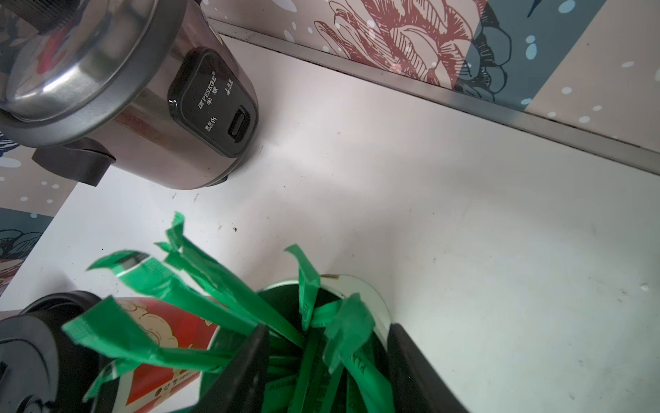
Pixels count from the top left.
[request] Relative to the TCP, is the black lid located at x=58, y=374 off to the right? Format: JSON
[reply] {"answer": false}
